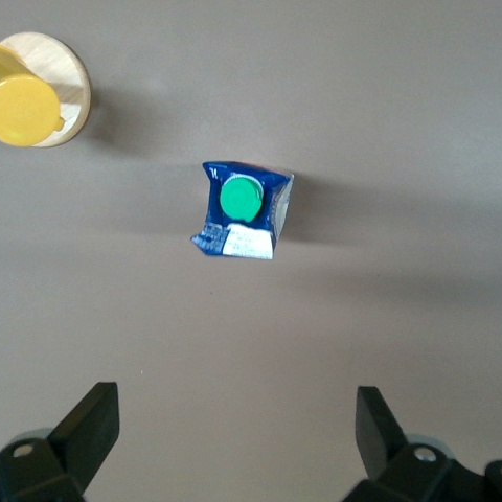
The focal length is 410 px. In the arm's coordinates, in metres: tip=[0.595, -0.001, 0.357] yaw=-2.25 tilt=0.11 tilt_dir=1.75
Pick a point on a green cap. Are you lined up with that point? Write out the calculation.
Green cap: pixel (241, 198)
Going straight down, the gripper lands at: (275, 256)
Error right in the image ~ -0.016 m
Error up in the image ~ 0.079 m
Image right, in the arm's axes = (cos(yaw), sin(yaw)) = (cos(-2.25), sin(-2.25)) = (-0.628, -0.778)
Image up, in the arm's axes = (-sin(yaw), cos(yaw)) = (0.778, -0.628)
Move = error right * image right + error up * image up = -0.016 * (-0.628, -0.778) + 0.079 * (0.778, -0.628) = (0.072, -0.037) m
Target = tip + move = (0.595, -0.001) + (0.072, -0.037) = (0.667, -0.038) m
Distance to move = sqrt(0.072**2 + (-0.037)**2) = 0.081 m
Lined up (within 0.02 m)? 0.081 >= 0.02, so no
